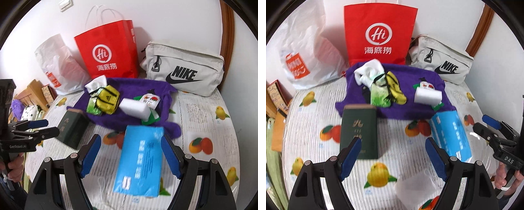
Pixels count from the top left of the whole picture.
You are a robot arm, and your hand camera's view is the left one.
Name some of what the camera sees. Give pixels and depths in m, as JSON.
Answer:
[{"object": "purple towel", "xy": [140, 87], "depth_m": 0.398}, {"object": "red paper bag", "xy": [106, 53], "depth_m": 0.338}, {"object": "dark green box", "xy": [72, 127], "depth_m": 0.256}, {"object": "grey Nike pouch", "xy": [185, 68], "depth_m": 0.290}, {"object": "fruit-print tablecloth", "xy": [209, 113], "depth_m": 0.271}, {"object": "blue tissue pack", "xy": [142, 158], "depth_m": 0.177}]

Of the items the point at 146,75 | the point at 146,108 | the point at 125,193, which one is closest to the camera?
the point at 125,193

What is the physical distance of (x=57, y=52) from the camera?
285 millimetres

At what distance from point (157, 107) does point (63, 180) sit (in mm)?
397

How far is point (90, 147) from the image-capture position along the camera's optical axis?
84mm

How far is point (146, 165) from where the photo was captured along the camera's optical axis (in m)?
0.167

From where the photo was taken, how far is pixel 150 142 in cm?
19.5

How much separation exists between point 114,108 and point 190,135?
0.255 m

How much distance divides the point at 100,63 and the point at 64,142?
1.108 ft

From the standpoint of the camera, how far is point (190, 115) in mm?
283

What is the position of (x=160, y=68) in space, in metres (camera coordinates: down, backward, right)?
(-0.152, -0.337, 0.109)

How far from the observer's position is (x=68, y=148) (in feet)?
0.905

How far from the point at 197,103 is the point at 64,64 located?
577 millimetres

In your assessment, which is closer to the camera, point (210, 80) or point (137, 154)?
point (137, 154)

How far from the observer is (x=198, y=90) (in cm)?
31.4

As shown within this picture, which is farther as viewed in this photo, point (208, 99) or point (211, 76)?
point (208, 99)

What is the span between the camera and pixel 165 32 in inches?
13.05

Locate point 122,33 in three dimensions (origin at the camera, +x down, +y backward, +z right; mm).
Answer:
(-264, -267, -30)
